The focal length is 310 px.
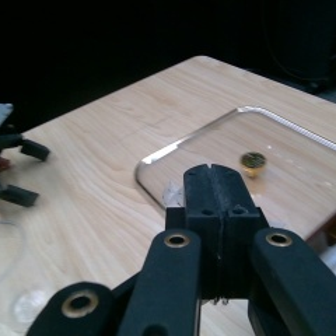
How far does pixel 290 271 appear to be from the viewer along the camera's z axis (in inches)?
2.35

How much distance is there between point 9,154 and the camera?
512mm

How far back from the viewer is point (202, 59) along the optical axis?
68.6 centimetres

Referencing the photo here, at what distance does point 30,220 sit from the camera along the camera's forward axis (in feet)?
1.299

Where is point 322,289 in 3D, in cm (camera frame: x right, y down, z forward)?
(2.9, 2.2, 5.4)

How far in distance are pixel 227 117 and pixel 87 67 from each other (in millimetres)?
785

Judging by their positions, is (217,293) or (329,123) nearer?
(217,293)

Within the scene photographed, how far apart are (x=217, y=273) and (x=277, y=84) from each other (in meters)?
0.552

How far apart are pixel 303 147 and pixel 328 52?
1.347 m

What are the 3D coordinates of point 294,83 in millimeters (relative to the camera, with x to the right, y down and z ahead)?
(712, -477, 1668)

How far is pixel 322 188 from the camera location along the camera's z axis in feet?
1.190

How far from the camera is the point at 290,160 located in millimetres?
406

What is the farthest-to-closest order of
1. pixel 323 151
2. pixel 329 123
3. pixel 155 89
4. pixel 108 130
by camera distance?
pixel 155 89, pixel 108 130, pixel 329 123, pixel 323 151

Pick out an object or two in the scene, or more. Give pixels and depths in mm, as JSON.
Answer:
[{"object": "lid", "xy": [308, 175], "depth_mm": 382}]

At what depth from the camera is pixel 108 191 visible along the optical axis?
1.363 ft

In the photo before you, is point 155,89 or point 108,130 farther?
point 155,89

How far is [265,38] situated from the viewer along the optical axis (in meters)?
1.611

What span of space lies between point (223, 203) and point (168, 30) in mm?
1373
